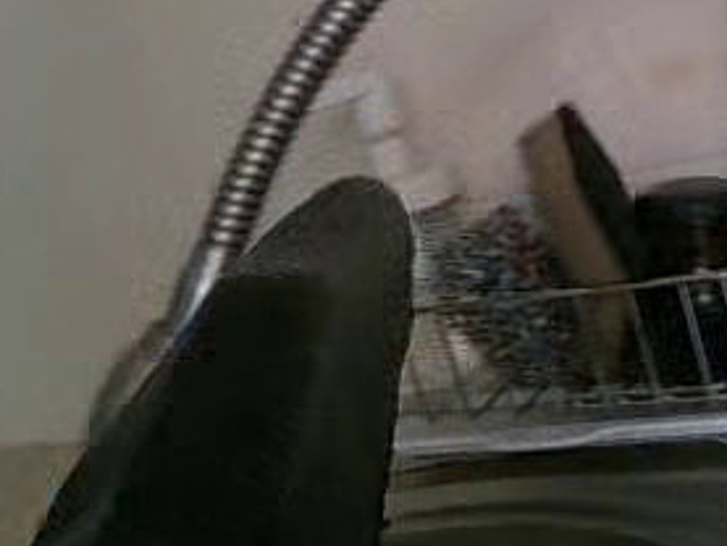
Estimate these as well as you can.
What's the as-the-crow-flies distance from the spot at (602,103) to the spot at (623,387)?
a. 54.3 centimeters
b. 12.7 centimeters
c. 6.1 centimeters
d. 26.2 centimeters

b

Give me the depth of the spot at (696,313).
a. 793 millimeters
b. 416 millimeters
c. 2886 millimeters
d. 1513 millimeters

b

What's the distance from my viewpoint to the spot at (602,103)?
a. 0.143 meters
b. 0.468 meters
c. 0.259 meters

b

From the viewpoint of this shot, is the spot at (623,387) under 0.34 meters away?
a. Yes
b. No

b

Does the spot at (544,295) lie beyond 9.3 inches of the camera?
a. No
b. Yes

b

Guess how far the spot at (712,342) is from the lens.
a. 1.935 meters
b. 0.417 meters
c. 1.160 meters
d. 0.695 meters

b

